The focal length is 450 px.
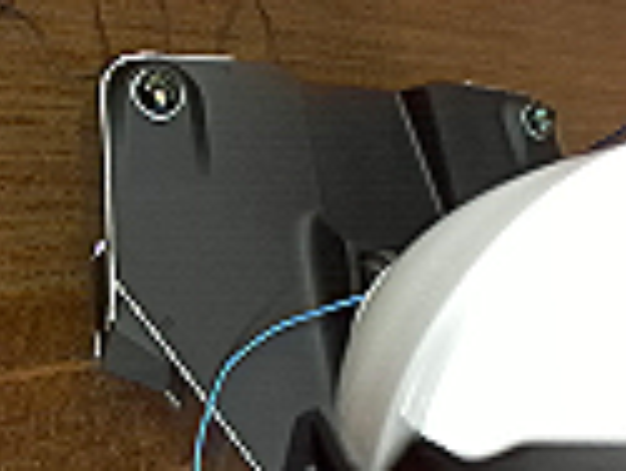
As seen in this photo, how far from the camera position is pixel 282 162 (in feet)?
1.600

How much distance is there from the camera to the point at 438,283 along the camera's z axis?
152mm

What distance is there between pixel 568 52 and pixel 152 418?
1.262 metres

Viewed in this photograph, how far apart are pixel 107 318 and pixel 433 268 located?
1.022 feet

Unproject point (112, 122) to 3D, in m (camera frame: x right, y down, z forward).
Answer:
(-0.195, -0.110, 0.425)

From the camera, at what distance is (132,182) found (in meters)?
0.418

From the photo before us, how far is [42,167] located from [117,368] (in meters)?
0.406

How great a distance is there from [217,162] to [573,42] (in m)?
1.144

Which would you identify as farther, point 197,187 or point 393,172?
point 393,172

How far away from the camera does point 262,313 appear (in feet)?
1.414

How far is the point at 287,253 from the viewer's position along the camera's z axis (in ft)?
1.507

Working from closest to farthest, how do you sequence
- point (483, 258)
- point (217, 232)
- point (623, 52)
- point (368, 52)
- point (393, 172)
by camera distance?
point (483, 258) < point (217, 232) < point (393, 172) < point (368, 52) < point (623, 52)

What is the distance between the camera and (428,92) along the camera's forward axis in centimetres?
63.4

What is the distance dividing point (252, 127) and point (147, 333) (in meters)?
0.238

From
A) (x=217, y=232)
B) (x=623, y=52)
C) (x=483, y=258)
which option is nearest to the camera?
(x=483, y=258)

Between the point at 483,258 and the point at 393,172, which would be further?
the point at 393,172

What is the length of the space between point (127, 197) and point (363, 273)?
0.245m

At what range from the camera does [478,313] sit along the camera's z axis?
0.147 m

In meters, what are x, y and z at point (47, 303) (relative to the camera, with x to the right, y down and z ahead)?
(-0.385, 0.098, 0.626)

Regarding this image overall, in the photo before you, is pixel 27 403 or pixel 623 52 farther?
pixel 623 52

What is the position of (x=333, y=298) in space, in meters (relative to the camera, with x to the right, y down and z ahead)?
(0.019, 0.063, 0.460)

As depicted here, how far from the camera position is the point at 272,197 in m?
0.471

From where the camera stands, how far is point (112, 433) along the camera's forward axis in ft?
2.084
